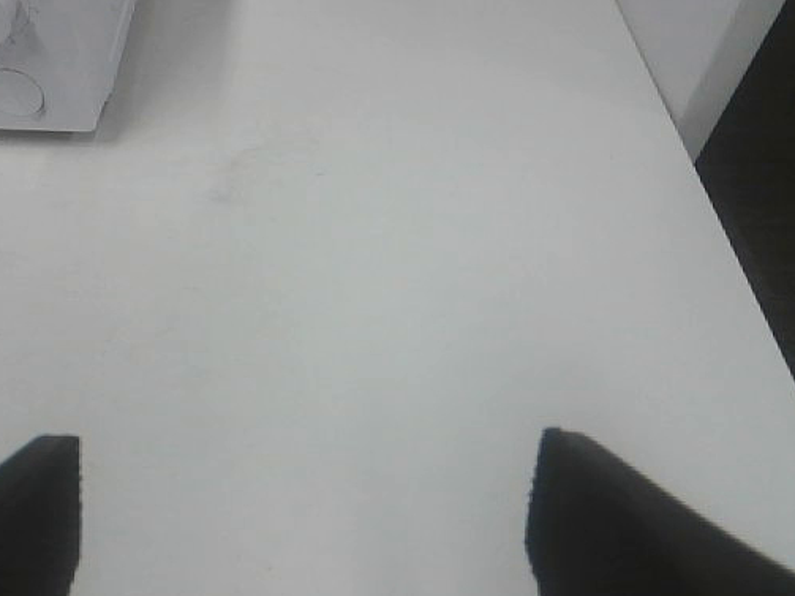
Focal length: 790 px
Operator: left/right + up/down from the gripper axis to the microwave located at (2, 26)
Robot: left 159 millimetres and up 49 millimetres
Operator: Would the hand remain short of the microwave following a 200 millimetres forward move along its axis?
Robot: yes
